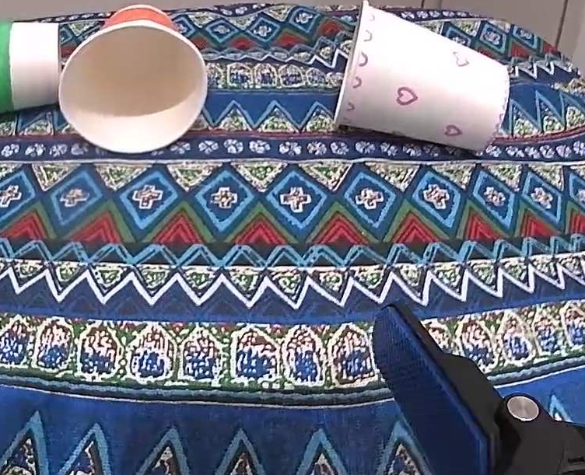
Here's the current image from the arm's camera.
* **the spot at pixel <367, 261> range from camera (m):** 0.207
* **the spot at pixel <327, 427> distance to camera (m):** 0.154
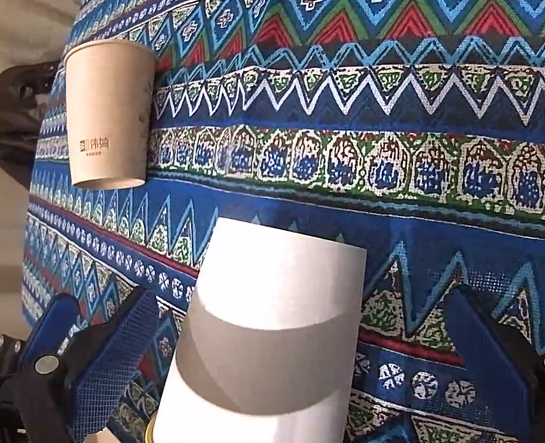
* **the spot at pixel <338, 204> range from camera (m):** 0.143
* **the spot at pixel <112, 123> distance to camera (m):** 0.191
